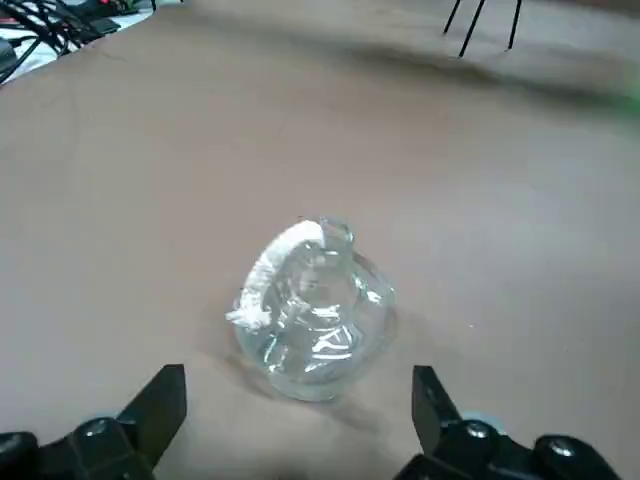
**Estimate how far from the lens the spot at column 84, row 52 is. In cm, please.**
46.1

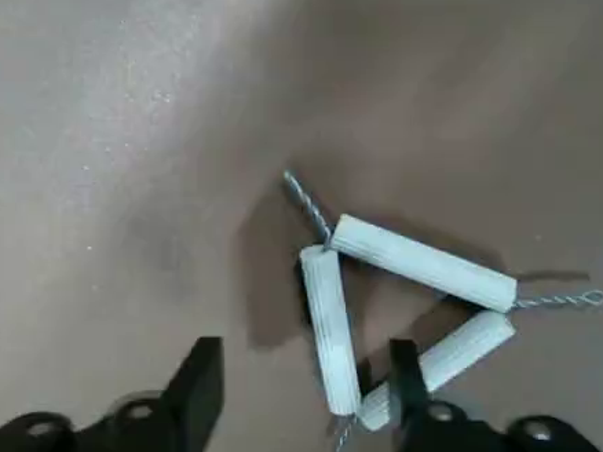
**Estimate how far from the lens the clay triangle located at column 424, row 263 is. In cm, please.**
15.6

